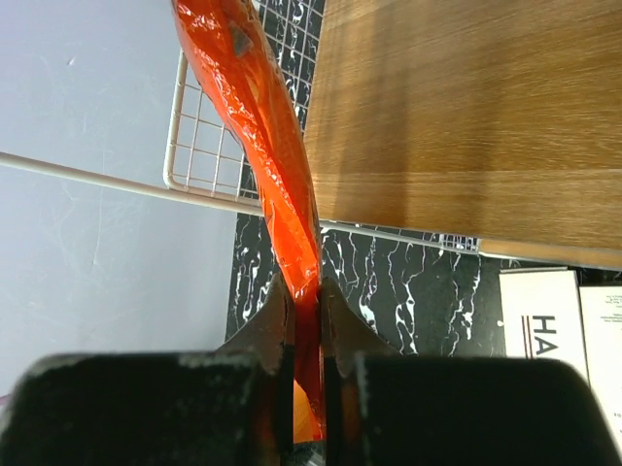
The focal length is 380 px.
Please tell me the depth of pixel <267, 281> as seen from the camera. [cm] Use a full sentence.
Along the camera's viewing axis, pixel <267, 281> is 61.8 cm out.
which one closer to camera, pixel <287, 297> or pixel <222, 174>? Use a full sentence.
Of pixel <287, 297> and pixel <222, 174>, the one in front from the camera's view is pixel <287, 297>.
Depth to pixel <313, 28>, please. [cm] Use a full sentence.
From the viewpoint of this photo, pixel <313, 28> is 59.1 cm away.
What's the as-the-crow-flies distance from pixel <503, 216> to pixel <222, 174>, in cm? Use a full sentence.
As the crow flies, pixel <503, 216> to pixel <222, 174> is 66.9 cm.
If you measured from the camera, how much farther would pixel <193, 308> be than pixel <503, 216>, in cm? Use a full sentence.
From the camera, pixel <193, 308> is more distant than pixel <503, 216> by 59.8 cm.
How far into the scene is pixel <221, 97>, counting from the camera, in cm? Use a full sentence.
The camera is separated from pixel <221, 97> by 9.0 cm.
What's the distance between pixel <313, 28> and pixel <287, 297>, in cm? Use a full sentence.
From pixel <313, 28> to pixel <287, 297> it is 58.8 cm.
